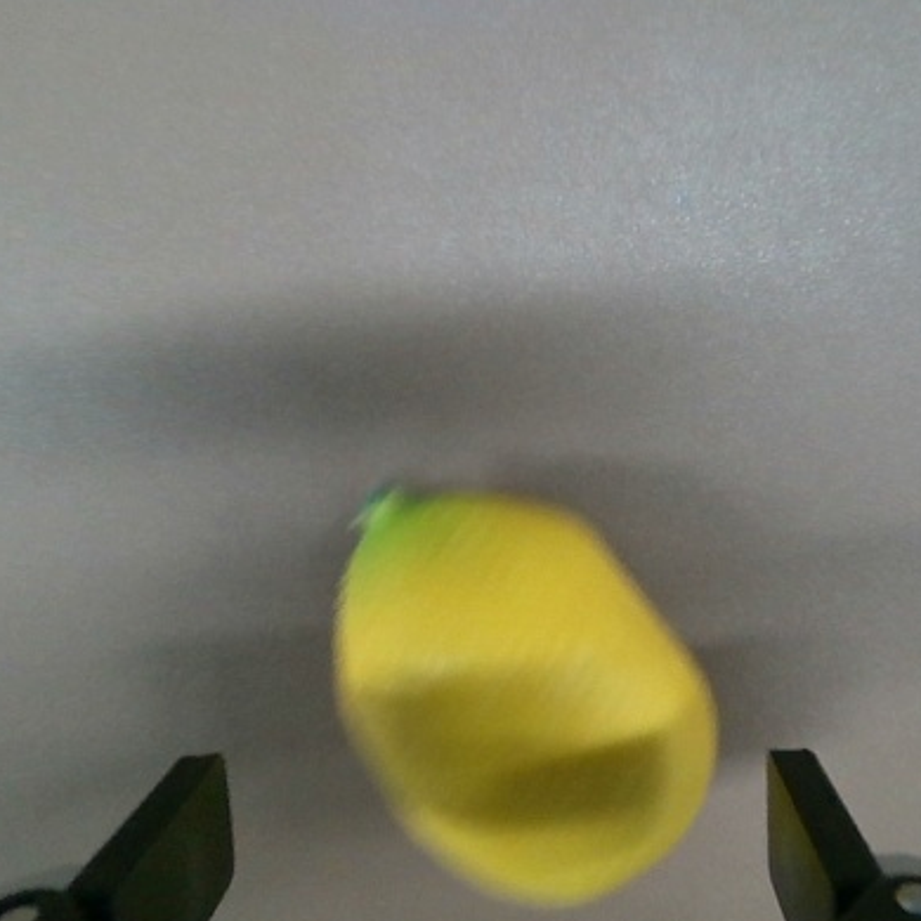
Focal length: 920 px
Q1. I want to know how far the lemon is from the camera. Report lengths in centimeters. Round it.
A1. approx. 15 cm

